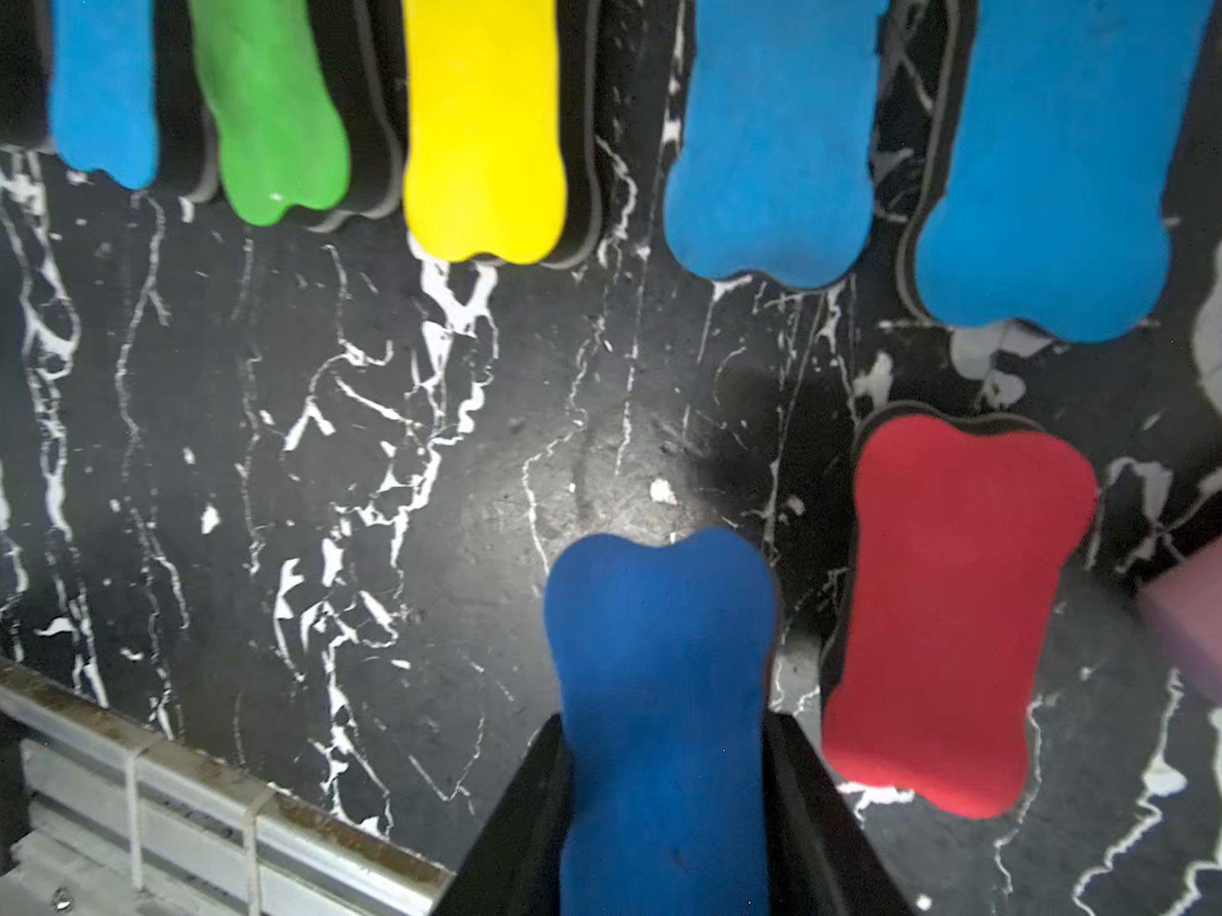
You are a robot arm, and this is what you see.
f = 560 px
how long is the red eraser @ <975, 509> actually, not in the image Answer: 6.7 centimetres
